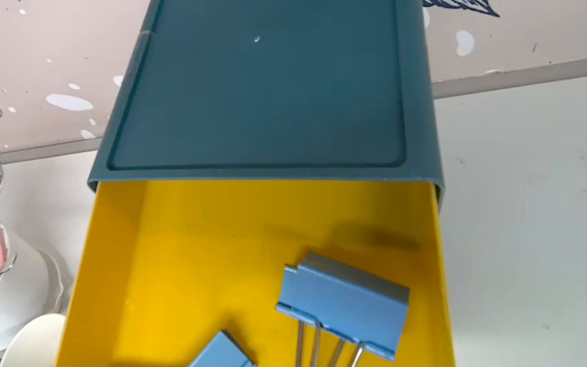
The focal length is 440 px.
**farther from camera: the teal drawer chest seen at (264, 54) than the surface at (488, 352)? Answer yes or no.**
no

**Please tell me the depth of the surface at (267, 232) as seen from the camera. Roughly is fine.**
28 cm

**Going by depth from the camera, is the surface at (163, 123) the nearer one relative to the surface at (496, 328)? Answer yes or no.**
yes

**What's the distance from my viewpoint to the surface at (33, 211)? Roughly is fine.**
52 cm

